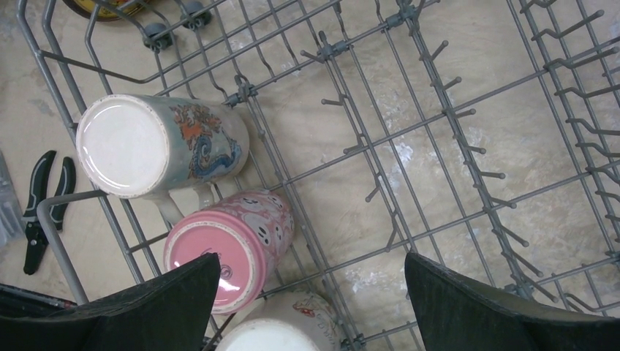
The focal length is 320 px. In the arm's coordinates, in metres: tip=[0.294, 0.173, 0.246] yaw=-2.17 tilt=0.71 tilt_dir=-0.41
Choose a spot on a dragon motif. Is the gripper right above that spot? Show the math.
Dragon motif: pixel (211, 144)
Going straight down, the gripper lands at: (341, 201)
Error right in the picture ≈ -0.104 m
Error up in the picture ≈ 0.061 m
Picture right, in the arm's axes = (cos(yaw), sin(yaw)) = (cos(-2.17), sin(-2.17)) = (-0.564, -0.826)
Picture up, in the arm's axes = (-sin(yaw), cos(yaw)) = (0.826, -0.564)
Move = error right · picture right + error up · picture up = -0.104 · (-0.564, -0.826) + 0.061 · (0.826, -0.564) = (0.109, 0.051) m
New position = tip + move = (0.294, 0.173) + (0.109, 0.051) = (0.403, 0.224) m
Distance to move = √(0.109² + 0.051²) = 0.120 m
Lined up (within 0.02 m)? 0.120 ≥ 0.02, so no
